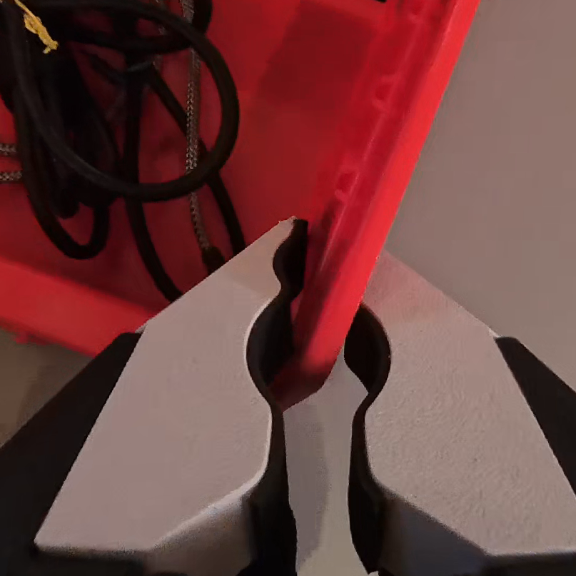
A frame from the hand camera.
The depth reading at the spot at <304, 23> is 0.204 metres.
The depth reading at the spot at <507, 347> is 0.092 metres.
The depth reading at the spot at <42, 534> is 0.068 metres.
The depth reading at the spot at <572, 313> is 0.207 metres.
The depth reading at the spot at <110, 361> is 0.093 metres.
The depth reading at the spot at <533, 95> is 0.217 metres.
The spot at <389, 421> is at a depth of 0.080 metres.
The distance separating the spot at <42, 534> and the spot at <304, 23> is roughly 0.187 metres.
